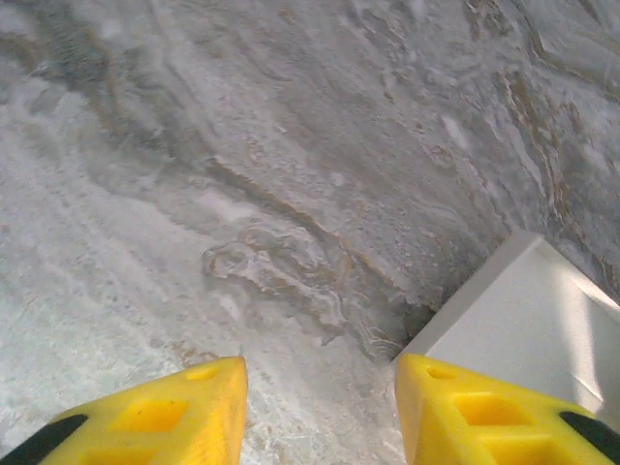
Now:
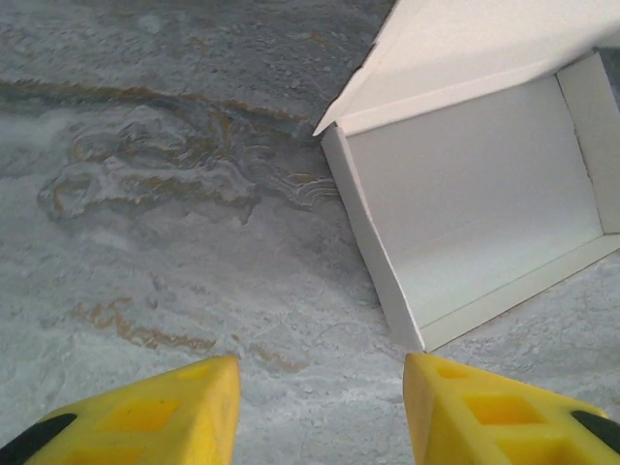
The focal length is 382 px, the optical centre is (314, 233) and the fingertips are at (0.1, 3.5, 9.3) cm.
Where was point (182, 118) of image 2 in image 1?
[323, 249]
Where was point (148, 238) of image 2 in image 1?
[255, 320]
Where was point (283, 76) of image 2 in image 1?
[403, 254]
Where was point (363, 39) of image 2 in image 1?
[468, 255]
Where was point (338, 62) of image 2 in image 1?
[444, 264]
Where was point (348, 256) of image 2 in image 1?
[383, 411]
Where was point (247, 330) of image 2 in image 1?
[281, 429]
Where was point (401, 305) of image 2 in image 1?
out of view
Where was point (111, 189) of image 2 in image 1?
[252, 272]
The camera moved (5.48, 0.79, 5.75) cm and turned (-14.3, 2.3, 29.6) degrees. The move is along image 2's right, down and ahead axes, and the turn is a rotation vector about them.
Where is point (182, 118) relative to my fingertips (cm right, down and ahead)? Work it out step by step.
Same point in image 1: (323, 249)
Lens distortion: small
With the camera's turn undone = (323, 249) rotated by (14.3, -2.3, -29.6) degrees = (291, 154)
Shift in x = 291 - 182 = 109 px
Pixels from centre = 291 - 314 = -23 px
Depth = (focal length * move right - pixels from centre * move ahead) / shift = (382 * 5.48 - (-23) * 5.75) / 109 = (2093.36 - (-132.25)) / 109 = 2225.61 / 109 = 20.4 cm
Right of the camera = (x - centre x) * depth / focal length = (182 - 314) * 20.4 / 382 = -7.0 cm
Down from the camera = (y - centre y) * depth / focal length = (118 - 233) * 20.4 / 382 = -6.1 cm
Offset = (right, down, depth) - fingertips = (-7.0, -6.1, 20.4) - (0.1, 3.5, 9.3) = (-7.1, -9.6, 11.1) cm
Between the fingers? no
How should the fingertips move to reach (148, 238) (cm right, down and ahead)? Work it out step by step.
Same point in image 1: (255, 320)
Lens distortion: small
With the camera's turn undone = (255, 320) rotated by (14.3, -2.3, -29.6) degrees = (268, 248)
Shift in x = 268 - 148 = 120 px
Pixels from centre = 268 - 314 = -46 px
Depth = (focal length * move right - pixels from centre * move ahead) / shift = (382 * 5.48 - (-46) * 5.75) / 120 = (2093.36 - (-264.5)) / 120 = 2357.86 / 120 = 19.6 cm
Right of the camera = (x - centre x) * depth / focal length = (148 - 314) * 19.6 / 382 = -8.5 cm
Down from the camera = (y - centre y) * depth / focal length = (238 - 233) * 19.6 / 382 = 0.3 cm
Offset = (right, down, depth) - fingertips = (-8.5, 0.3, 19.6) - (0.1, 3.5, 9.3) = (-8.6, -3.2, 10.3) cm
Between the fingers? no
